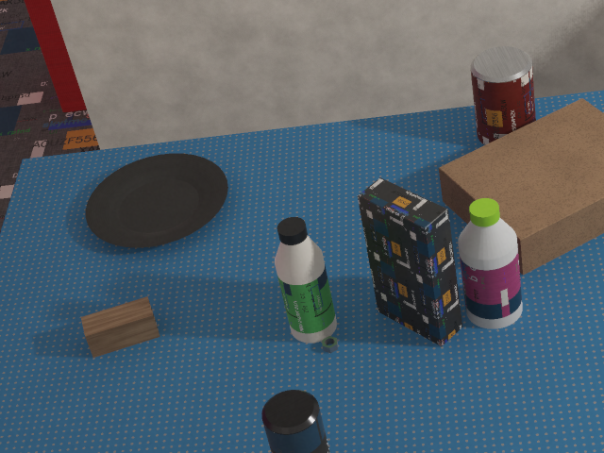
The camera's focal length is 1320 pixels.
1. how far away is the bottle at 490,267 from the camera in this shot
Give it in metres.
1.36
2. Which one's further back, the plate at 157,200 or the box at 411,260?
plate
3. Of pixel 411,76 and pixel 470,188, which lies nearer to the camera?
pixel 470,188
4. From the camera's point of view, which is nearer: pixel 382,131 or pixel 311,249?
pixel 311,249
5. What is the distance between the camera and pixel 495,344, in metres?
1.40
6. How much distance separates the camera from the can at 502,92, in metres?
1.58
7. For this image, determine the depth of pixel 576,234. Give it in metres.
1.48
